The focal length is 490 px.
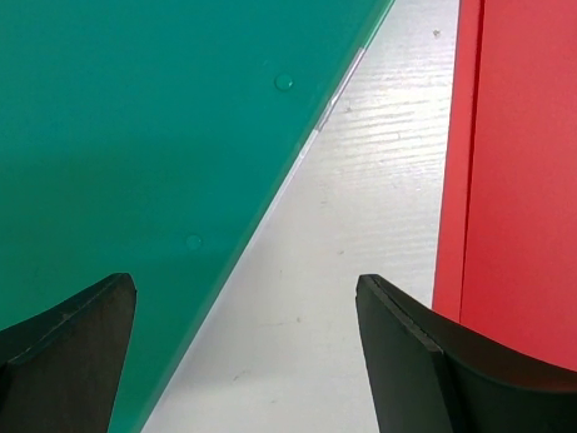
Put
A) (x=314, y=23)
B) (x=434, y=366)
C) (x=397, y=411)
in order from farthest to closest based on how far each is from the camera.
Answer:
(x=314, y=23) > (x=397, y=411) > (x=434, y=366)

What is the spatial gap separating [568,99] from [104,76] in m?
0.221

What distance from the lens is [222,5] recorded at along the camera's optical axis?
0.222 metres

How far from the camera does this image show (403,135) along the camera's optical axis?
24.6 centimetres

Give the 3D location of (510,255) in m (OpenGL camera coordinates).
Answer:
(0.112, -0.020, -0.252)

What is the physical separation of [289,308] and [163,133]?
11.0 cm

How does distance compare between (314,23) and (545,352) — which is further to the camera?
(545,352)

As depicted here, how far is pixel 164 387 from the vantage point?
9.52 inches

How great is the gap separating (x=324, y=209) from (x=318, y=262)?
1.08 inches

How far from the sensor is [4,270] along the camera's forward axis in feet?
0.778

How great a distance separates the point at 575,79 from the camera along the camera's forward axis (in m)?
0.241

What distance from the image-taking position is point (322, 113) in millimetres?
226

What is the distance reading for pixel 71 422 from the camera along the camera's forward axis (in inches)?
3.92

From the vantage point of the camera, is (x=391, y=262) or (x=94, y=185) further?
(x=391, y=262)

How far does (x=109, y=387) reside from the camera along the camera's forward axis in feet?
0.406

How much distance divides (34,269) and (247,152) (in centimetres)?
12.2

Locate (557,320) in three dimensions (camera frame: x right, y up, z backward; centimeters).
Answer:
(13.8, -5.4, -25.5)

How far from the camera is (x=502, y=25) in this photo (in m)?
0.237

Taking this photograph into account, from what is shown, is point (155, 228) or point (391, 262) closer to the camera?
point (155, 228)

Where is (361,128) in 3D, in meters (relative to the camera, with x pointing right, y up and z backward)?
(0.036, 0.043, -0.246)

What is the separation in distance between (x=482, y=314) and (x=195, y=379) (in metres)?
0.156

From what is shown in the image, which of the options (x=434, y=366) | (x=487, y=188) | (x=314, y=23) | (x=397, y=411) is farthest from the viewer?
(x=487, y=188)

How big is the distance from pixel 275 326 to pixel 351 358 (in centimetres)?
4.4
